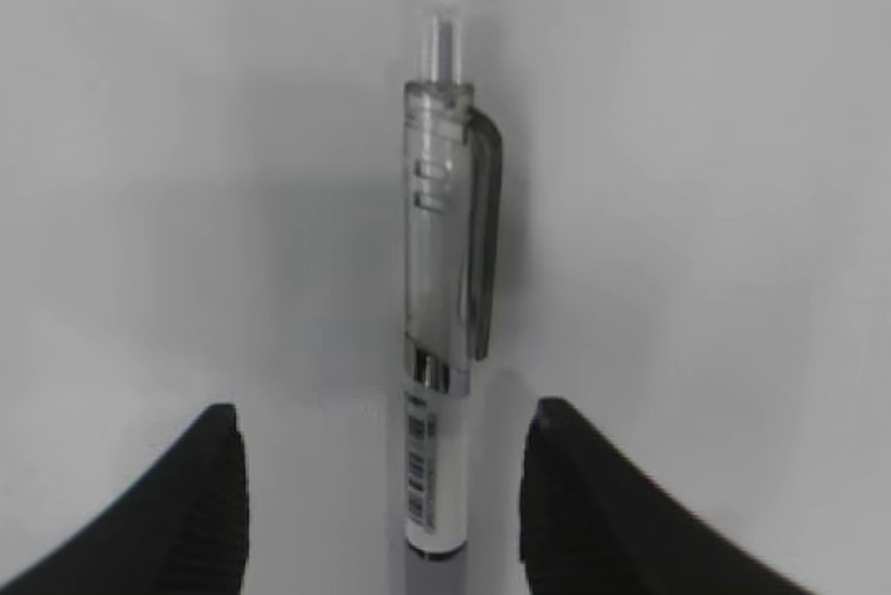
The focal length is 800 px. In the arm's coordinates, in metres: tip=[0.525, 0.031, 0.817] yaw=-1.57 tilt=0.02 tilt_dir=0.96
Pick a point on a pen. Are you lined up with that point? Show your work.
Pen: at (454, 146)
Going straight down, the gripper lands at: (379, 330)
Offset right in the picture ≈ 0.012 m
Offset up in the picture ≈ 0.035 m
Picture right, in the arm's axes = (cos(yaw), sin(yaw)) = (cos(-1.57), sin(-1.57)) = (0.001, -1.000)
Picture up, in the arm's axes = (-sin(yaw), cos(yaw)) = (1.000, 0.001)
Move = offset right × picture right + offset up × picture up = 0.012 × (0.001, -1.000) + 0.035 × (1.000, 0.001) = (0.035, -0.012) m
New position = tip + move = (0.525, 0.031) + (0.035, -0.012) = (0.560, 0.019) m
Distance to move = √(0.035² + (-0.012)²) = 0.037 m
Lined up (within 0.02 m)? 0.037 ≥ 0.02, so no
